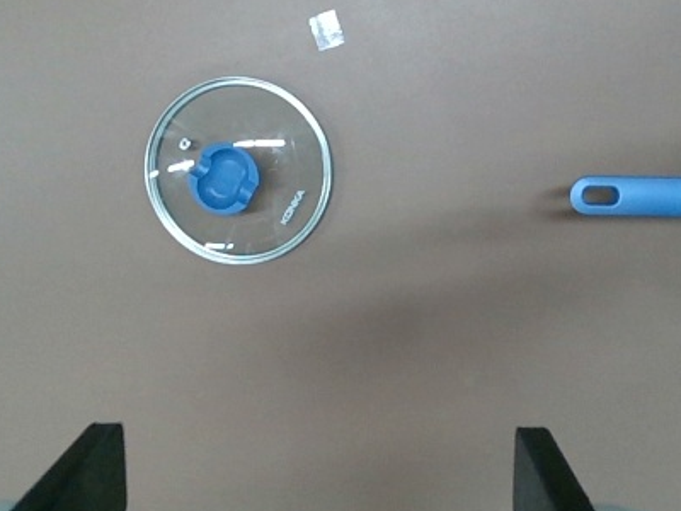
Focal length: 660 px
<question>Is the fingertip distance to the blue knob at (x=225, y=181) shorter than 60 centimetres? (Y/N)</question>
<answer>Y</answer>
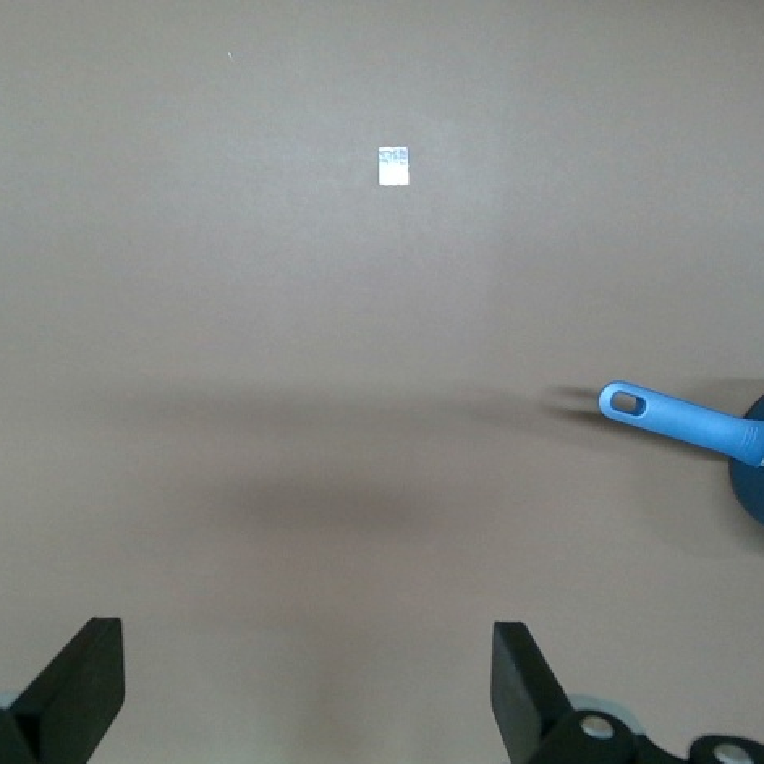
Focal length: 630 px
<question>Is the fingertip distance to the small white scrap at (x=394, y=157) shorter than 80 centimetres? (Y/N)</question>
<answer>Y</answer>
